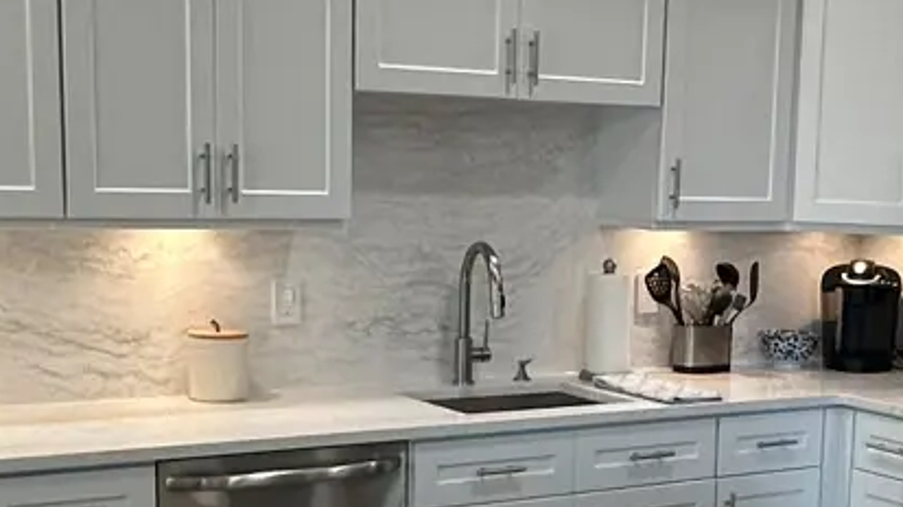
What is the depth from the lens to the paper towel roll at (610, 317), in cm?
503.5
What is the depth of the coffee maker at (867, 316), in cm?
544.1
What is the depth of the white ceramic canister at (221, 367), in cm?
430.1
